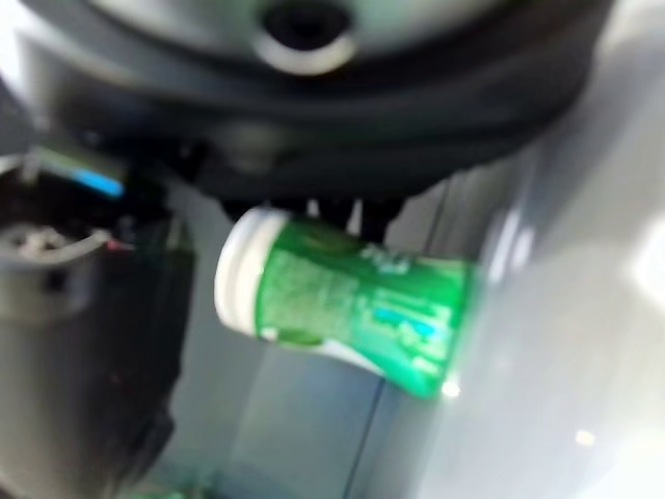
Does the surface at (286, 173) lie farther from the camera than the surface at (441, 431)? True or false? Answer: false
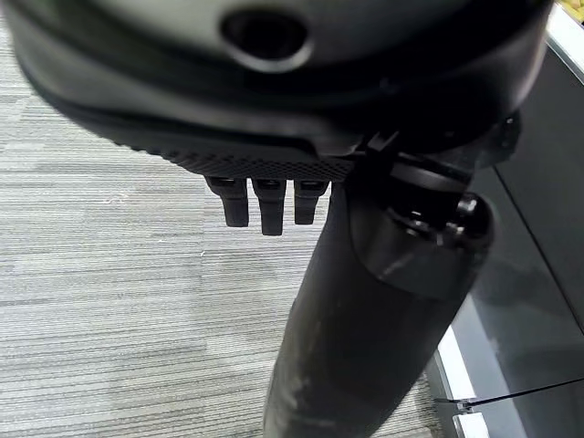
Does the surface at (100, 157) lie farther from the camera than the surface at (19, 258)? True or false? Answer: true
